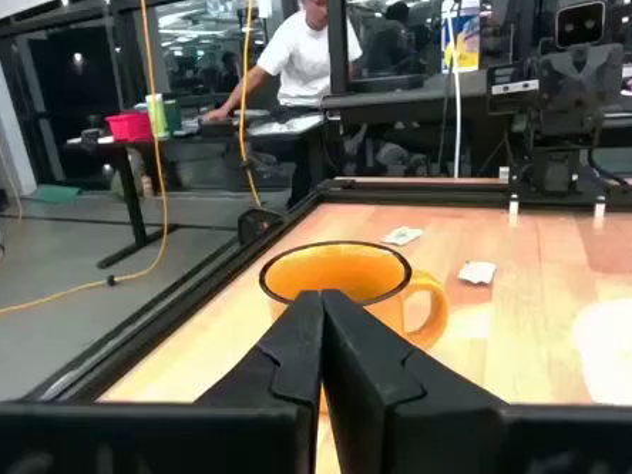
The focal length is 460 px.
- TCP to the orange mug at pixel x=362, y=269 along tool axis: 0.255 meters
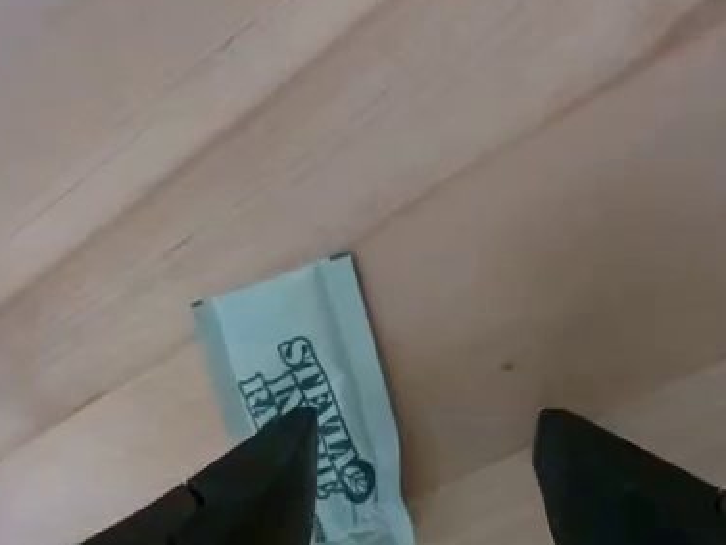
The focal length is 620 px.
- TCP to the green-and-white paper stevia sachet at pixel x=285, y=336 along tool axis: 0.021 meters
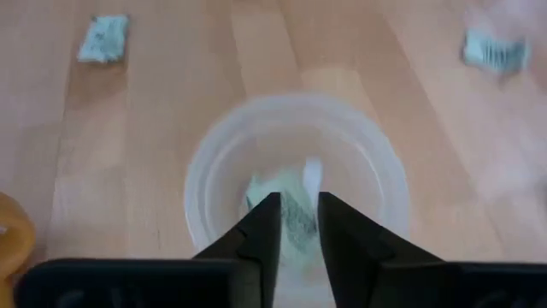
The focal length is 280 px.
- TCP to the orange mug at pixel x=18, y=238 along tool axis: 0.023 meters
